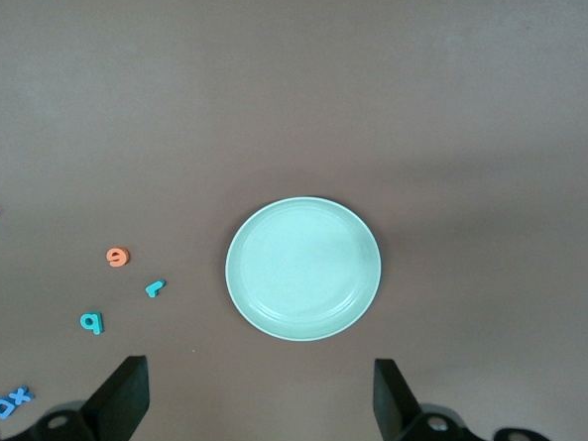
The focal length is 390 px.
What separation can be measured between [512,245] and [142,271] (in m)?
0.497

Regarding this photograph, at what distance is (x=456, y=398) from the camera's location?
0.577 m

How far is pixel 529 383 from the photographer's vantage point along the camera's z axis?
0.573m

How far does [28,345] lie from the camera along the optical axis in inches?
21.05

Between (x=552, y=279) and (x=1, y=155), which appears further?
(x=552, y=279)

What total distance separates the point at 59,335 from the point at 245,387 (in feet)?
0.901

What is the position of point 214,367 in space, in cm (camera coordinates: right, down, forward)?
(-11.5, 21.4, 55.2)

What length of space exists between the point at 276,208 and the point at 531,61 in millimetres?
350

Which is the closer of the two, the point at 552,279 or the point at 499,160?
the point at 499,160

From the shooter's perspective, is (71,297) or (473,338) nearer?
(71,297)

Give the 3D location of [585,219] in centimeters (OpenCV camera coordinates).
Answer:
(38.6, -0.1, 50.7)

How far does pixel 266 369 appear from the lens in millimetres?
555

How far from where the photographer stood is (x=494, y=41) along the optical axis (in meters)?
0.448

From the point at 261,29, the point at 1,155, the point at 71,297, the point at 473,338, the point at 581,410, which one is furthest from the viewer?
the point at 581,410

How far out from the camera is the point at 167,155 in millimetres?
470

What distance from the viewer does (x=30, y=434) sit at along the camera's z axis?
3.97 inches

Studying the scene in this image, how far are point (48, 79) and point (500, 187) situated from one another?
568 mm

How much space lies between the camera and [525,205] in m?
0.500

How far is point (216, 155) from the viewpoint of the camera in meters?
0.472

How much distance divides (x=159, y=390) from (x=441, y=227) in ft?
1.534

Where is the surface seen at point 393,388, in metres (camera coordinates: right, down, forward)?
(0.032, 0.054, 0.122)

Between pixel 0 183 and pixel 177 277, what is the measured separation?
249mm

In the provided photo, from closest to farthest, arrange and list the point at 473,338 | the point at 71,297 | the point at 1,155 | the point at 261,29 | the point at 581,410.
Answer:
the point at 261,29
the point at 1,155
the point at 71,297
the point at 473,338
the point at 581,410
